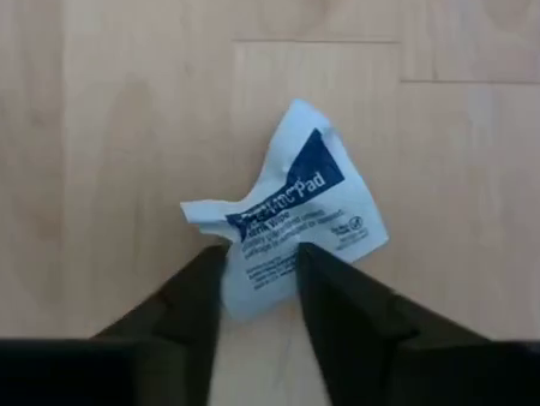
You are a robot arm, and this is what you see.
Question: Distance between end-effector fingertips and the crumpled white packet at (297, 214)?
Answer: Distance from the claw tips to the crumpled white packet at (297, 214) is estimated at 0.021 m.

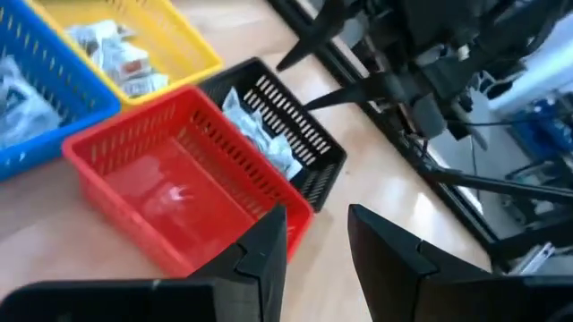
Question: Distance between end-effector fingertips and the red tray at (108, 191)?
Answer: Distance from the claw tips to the red tray at (108, 191) is estimated at 0.118 m.

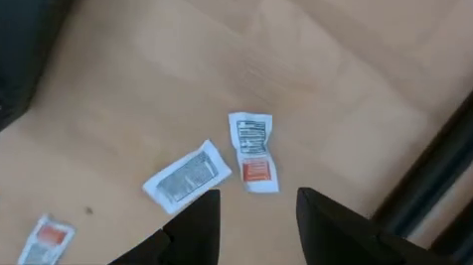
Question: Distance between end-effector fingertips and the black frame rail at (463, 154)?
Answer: Distance from the claw tips to the black frame rail at (463, 154) is estimated at 0.183 m.

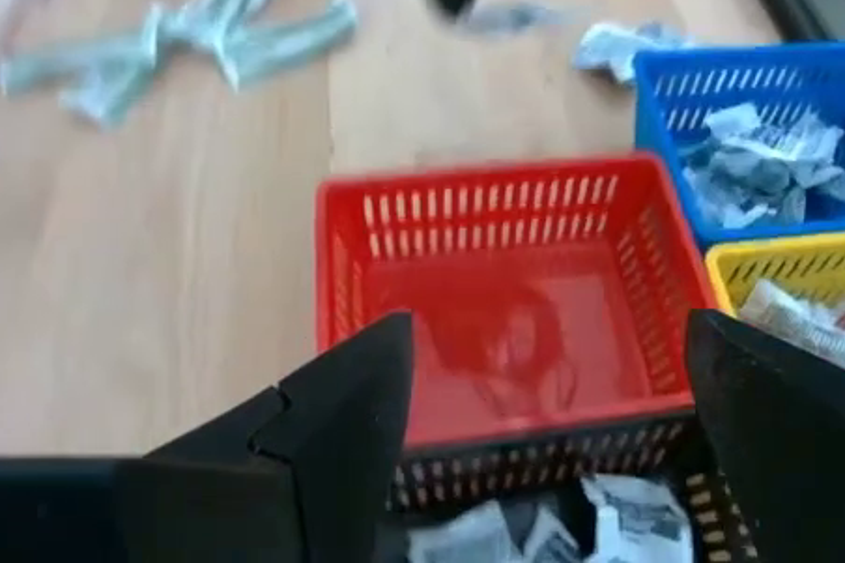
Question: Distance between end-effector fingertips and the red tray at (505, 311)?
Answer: Distance from the claw tips to the red tray at (505, 311) is estimated at 0.179 m.

